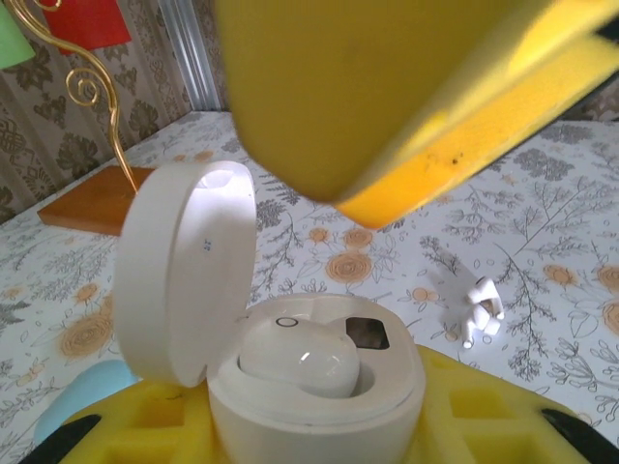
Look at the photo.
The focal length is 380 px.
### I want the one farther from the camera, the table at (x=561, y=185) or the charging case at (x=319, y=417).
The table.

### How long is it, the white oval earbud at (x=301, y=365)? I need it in centimetres.
Around 2.1 cm.

